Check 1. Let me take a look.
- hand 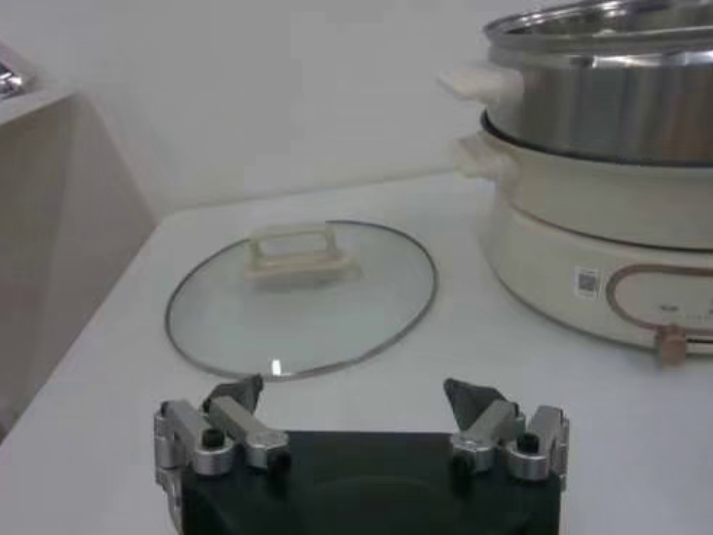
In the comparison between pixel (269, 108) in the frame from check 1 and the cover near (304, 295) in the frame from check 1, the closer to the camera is the cover near (304, 295) in the frame from check 1.
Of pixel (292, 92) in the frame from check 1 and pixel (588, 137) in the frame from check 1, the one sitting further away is pixel (292, 92) in the frame from check 1.
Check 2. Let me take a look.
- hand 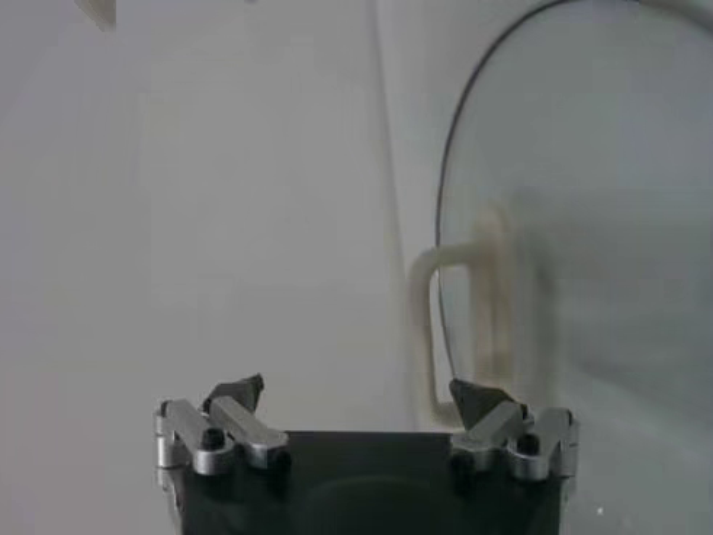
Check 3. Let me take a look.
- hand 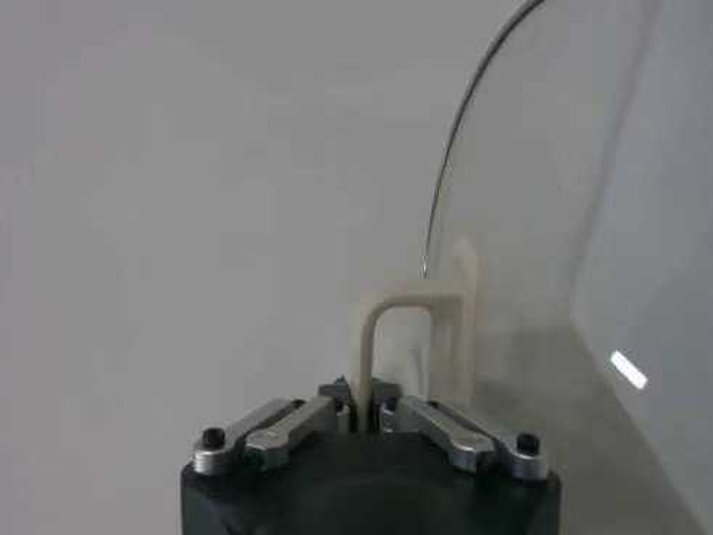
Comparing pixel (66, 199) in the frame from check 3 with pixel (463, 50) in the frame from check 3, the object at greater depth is pixel (66, 199) in the frame from check 3.
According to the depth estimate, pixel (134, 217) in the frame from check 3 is 55.9 cm from the camera.
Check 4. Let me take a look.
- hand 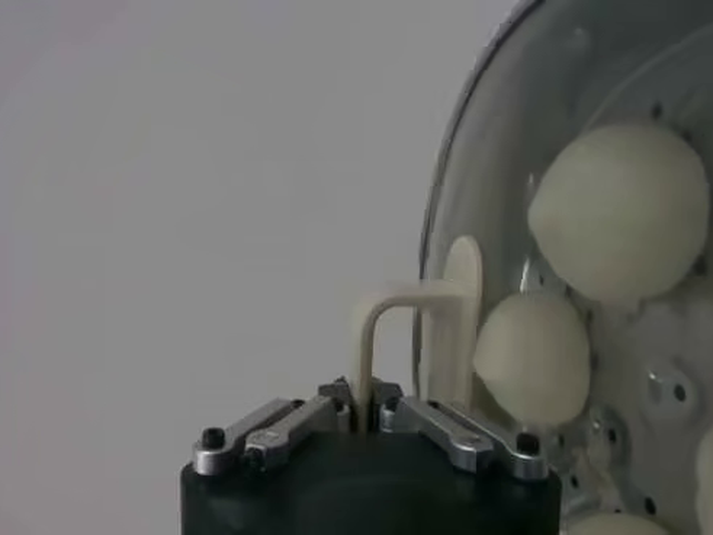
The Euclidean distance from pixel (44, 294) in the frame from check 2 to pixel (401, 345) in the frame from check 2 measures 35.2 cm.
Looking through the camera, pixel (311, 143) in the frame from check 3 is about 51.5 cm away.
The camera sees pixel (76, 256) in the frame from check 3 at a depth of 58.3 cm.
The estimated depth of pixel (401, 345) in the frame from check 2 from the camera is 50.5 cm.
